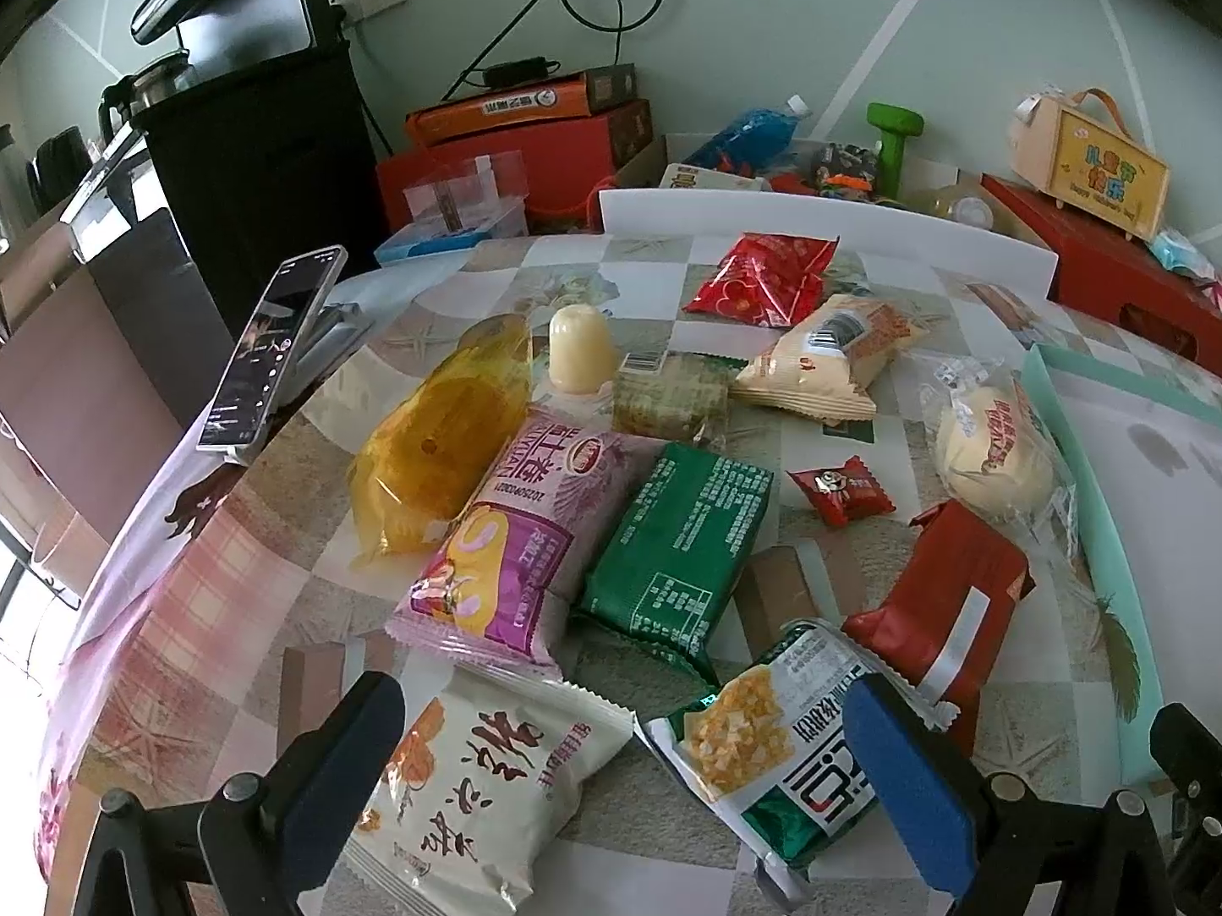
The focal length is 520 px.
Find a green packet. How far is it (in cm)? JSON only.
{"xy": [682, 548], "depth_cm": 16.1}
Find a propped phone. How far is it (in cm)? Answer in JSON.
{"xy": [272, 353], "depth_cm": 27.2}
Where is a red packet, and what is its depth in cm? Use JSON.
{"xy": [945, 599], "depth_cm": 13.8}
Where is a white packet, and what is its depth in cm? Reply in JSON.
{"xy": [471, 802], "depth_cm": 12.5}
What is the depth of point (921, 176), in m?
0.48
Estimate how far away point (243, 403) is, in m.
0.27
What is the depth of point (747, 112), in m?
0.46
